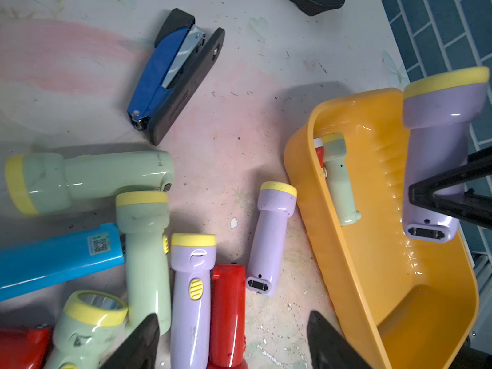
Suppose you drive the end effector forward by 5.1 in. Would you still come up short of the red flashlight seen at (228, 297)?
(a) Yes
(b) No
b

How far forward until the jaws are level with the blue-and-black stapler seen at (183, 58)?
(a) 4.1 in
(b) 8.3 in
b

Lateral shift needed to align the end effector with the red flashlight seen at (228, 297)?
0.2 in to the left.

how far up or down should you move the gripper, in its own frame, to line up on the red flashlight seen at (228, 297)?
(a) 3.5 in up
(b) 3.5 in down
b

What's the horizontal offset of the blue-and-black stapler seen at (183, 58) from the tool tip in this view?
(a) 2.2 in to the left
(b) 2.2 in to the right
a

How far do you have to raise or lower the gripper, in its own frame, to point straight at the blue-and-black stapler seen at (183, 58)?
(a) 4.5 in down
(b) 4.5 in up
b

